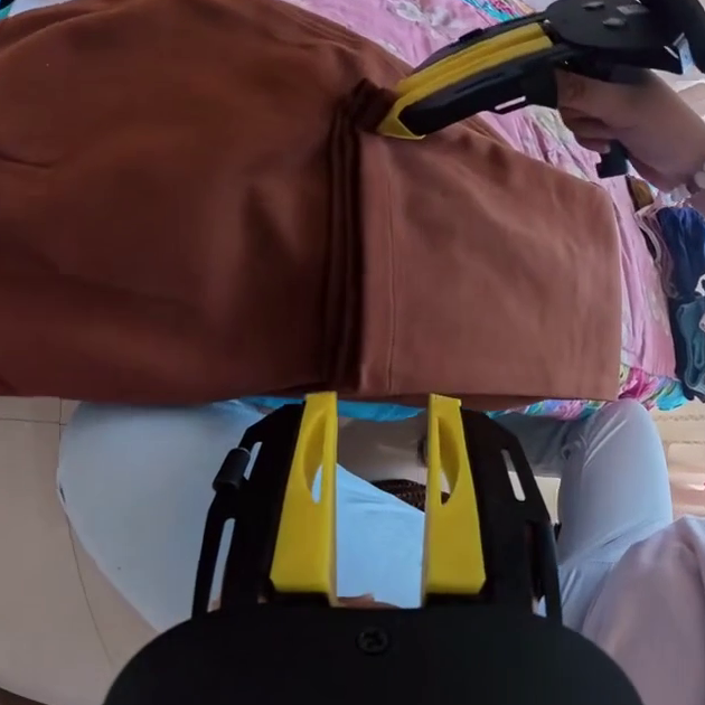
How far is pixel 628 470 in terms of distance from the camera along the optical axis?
1.150 ft

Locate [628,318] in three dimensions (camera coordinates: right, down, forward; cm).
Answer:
(47.4, -7.6, 41.4)

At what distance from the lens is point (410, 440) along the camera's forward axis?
2.971 feet

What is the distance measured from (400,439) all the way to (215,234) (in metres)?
0.839

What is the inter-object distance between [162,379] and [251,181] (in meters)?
0.111

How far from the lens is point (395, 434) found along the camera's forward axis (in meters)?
0.891

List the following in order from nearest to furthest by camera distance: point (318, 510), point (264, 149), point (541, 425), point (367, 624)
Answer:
point (367, 624), point (318, 510), point (264, 149), point (541, 425)

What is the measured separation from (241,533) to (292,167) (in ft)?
0.588

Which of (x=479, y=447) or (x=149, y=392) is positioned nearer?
(x=479, y=447)

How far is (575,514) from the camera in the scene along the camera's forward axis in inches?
13.76

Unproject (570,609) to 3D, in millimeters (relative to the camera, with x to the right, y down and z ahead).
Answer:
(207, 243, 188)

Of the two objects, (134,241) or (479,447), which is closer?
(479,447)

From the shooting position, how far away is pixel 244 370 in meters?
0.162

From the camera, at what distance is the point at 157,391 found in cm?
14.4

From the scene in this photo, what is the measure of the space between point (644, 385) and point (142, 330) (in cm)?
82.0

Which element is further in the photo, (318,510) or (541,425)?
(541,425)

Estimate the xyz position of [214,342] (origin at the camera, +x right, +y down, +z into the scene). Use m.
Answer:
(-0.070, -0.006, 0.153)

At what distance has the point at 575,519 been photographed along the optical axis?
1.117 ft

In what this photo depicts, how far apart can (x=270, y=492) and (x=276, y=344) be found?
0.100 m

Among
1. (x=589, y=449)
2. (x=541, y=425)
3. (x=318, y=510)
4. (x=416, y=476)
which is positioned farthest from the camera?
(x=416, y=476)

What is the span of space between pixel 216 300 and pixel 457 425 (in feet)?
0.409

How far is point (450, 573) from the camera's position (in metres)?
0.055

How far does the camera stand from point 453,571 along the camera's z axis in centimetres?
5.5
